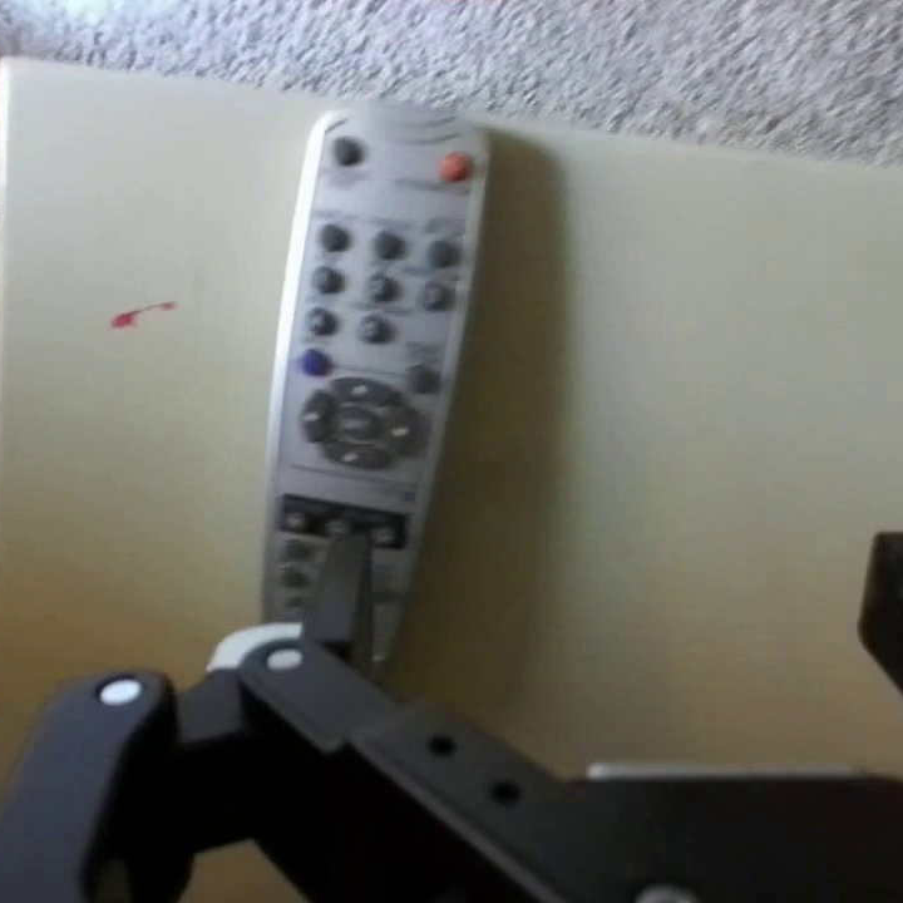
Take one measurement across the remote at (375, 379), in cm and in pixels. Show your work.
True size ≈ 5.0 cm
Edge pixels: (276, 364), (452, 392)
Size in the image = √((452 - 276)² + (392 - 364)²) = 178 px
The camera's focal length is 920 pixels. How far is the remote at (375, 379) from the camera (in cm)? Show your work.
Depth = focal length · true size / size in the image = 920 · 5.0 / 178 = 25.8 cm
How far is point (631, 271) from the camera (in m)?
0.246
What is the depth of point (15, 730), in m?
0.309
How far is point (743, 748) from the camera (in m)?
0.275
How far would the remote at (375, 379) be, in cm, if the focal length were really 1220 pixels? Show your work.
Depth = focal length · true size / size in the image = 1220 · 5.0 / 178 = 34.3 cm
